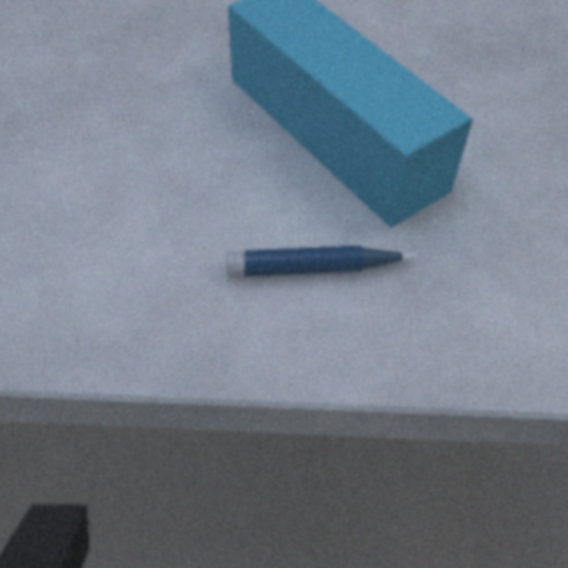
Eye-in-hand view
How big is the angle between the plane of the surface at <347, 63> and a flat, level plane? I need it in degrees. 0°.
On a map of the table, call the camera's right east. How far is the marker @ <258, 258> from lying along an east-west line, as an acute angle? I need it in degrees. 4°.
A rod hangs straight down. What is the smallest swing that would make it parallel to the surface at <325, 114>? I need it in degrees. 0°.
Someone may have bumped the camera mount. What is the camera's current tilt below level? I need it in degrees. 54°.
